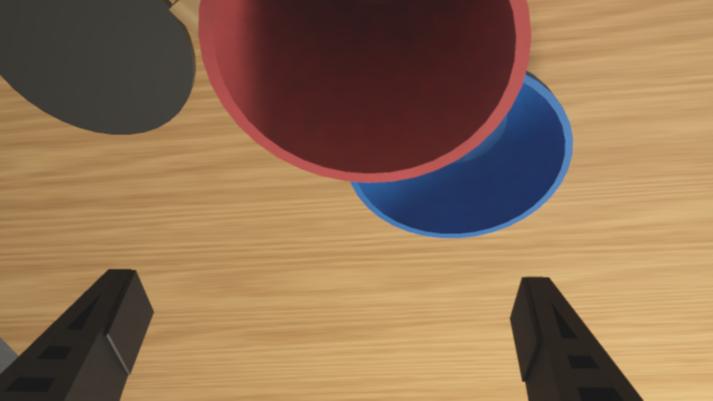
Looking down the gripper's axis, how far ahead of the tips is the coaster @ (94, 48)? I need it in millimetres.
131 millimetres

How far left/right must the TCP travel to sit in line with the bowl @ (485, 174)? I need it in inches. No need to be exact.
2 inches right

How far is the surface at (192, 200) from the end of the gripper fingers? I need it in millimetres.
191 millimetres

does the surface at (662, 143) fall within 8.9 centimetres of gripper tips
No

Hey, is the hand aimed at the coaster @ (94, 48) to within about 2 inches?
No

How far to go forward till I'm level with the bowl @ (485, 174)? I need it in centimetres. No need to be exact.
12 centimetres

